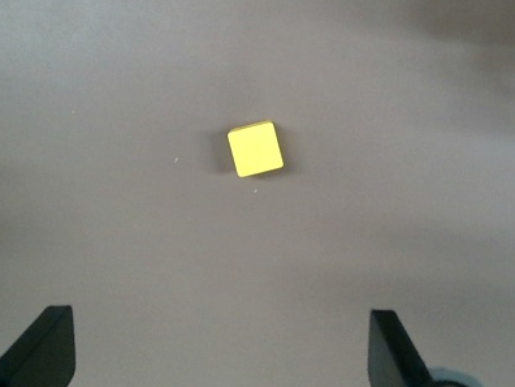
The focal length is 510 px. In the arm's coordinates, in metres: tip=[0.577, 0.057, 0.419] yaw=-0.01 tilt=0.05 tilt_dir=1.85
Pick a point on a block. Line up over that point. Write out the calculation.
Block: pixel (254, 147)
Spot straight below the gripper: (251, 171)
Offset right in the image ≈ 0.004 m
Offset up in the image ≈ 0.025 m
Image right, in the arm's axes = (cos(yaw), sin(yaw)) = (cos(-0.01), sin(-0.01)) = (1.000, -0.010)
Image up, in the arm's axes = (-sin(yaw), cos(yaw)) = (0.010, 1.000)
Move = offset right × image right + offset up × image up = 0.004 × (1.000, -0.010) + 0.025 × (0.010, 1.000) = (0.004, 0.025) m
Target = tip + move = (0.577, 0.057) + (0.004, 0.025) = (0.581, 0.082) m
Distance to move = √(0.004² + 0.025²) = 0.025 m
Lined up before moving (within 0.02 m)? 0.025 ≥ 0.02, so no
